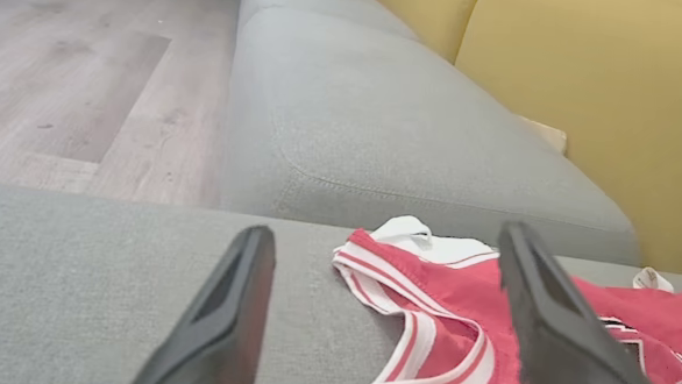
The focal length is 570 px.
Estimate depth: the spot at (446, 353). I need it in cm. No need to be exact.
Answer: Estimated at 31cm.
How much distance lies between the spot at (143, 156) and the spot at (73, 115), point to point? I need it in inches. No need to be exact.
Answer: That's roughly 10in.
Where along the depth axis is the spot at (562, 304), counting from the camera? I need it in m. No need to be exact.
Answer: About 0.08m from the camera.
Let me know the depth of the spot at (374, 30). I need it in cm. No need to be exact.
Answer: It's roughly 150cm from the lens.
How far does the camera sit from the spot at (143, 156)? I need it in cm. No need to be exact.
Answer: That's 132cm.
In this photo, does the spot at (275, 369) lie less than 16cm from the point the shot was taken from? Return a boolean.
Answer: False
